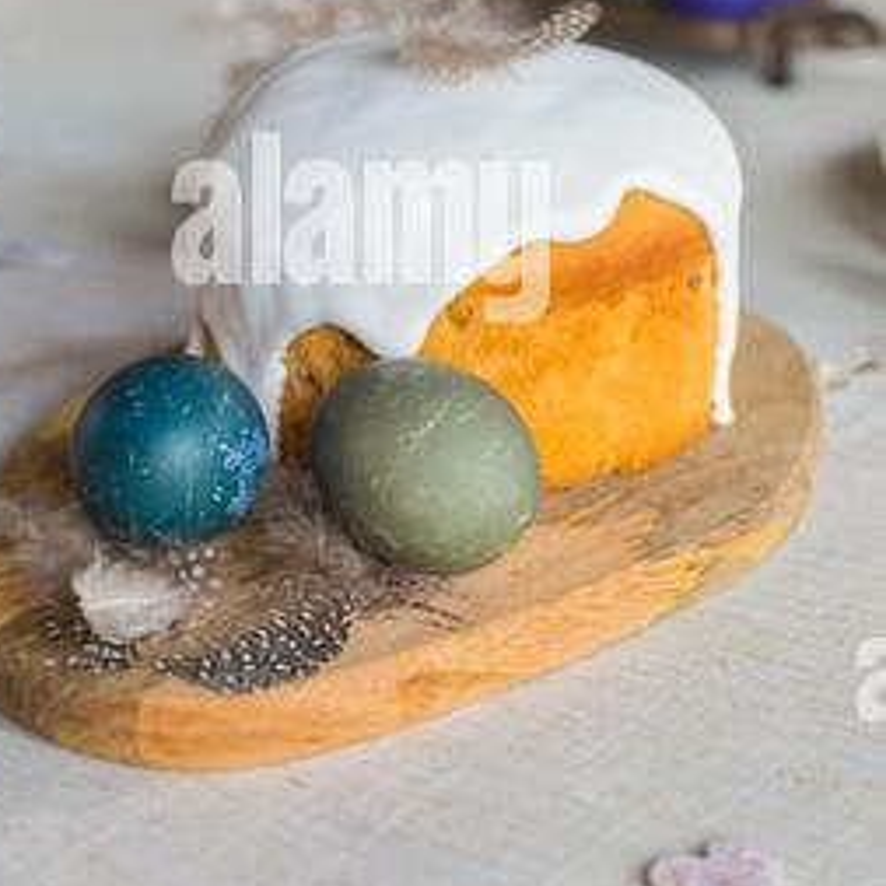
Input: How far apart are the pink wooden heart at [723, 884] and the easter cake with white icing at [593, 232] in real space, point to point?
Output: 201 mm
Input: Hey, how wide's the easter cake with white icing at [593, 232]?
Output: 130 mm
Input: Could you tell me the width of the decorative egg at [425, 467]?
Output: 49 mm
